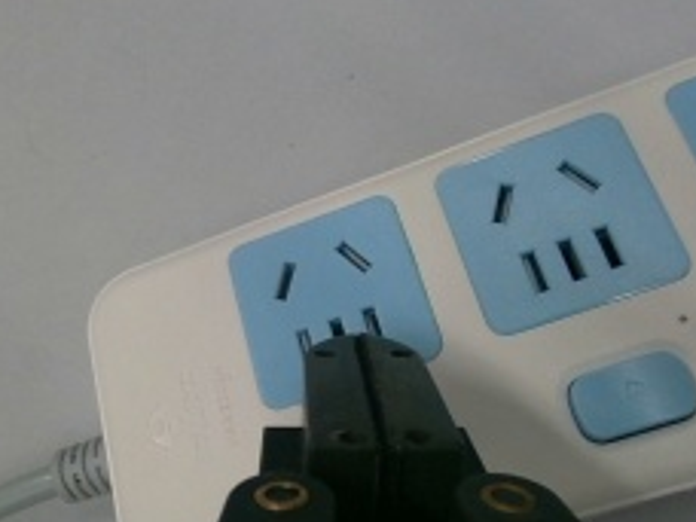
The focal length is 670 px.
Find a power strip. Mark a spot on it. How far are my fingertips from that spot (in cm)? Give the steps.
Where the fingertips would meet: pixel (341, 377), depth ~ 11.2 cm
Power strip: pixel (648, 267), depth ~ 10.9 cm
Ahead = object depth - fingertip depth = 10.9 - 11.2 = -0.3 cm
Right of the fingertips ~ 5.0 cm
Down from the fingertips ~ -1.8 cm
Straight-line distance = sqrt(ahead**2 + right**2 + down**2) = sqrt((-0.3)**2 + 5.0**2 + (-1.8)**2) = 5.3 cm
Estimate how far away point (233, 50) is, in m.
0.182
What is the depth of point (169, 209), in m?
0.173
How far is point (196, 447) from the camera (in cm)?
12.3
